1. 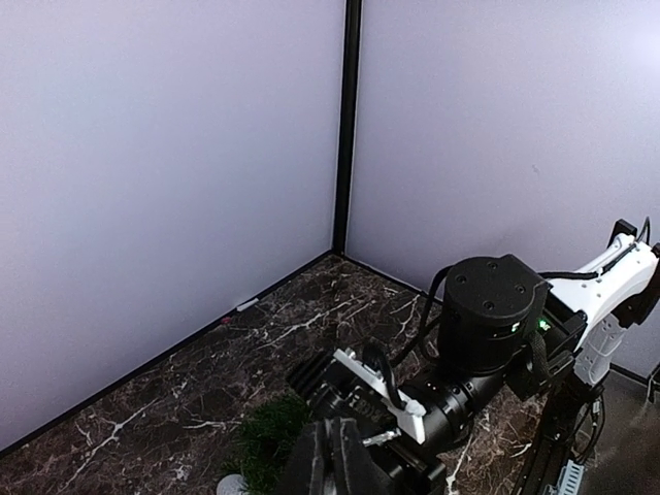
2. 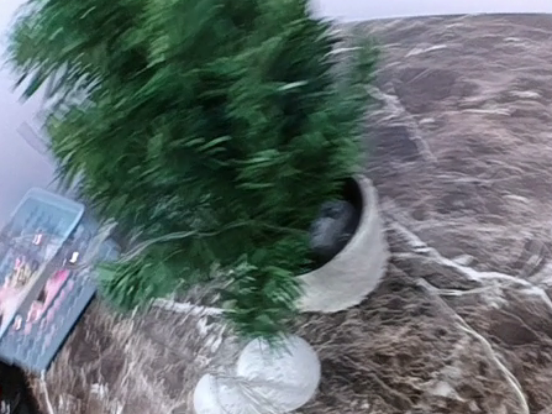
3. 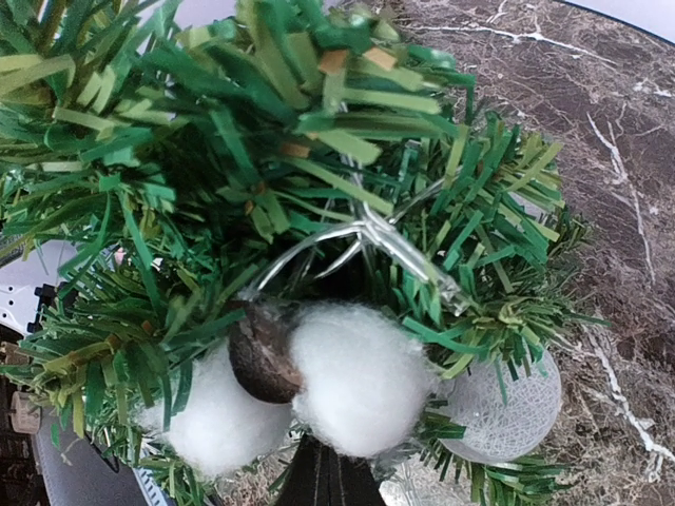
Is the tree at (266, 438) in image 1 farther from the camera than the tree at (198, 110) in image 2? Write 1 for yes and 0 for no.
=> 1
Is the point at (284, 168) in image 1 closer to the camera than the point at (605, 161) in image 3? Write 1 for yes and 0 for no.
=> 0
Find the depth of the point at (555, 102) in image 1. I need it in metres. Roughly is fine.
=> 0.57 meters
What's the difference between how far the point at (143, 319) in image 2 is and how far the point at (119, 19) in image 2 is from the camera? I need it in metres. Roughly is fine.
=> 0.27 meters
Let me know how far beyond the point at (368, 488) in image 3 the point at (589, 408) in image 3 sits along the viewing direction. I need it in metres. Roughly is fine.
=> 0.13 meters
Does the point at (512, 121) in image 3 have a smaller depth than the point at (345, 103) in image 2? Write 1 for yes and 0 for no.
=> 0
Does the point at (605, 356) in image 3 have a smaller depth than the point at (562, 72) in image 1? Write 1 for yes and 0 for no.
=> 1
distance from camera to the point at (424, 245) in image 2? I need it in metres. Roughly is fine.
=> 0.31 meters
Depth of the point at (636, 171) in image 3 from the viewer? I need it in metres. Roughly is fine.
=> 0.23 meters
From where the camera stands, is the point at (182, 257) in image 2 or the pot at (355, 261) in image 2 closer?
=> the point at (182, 257) in image 2
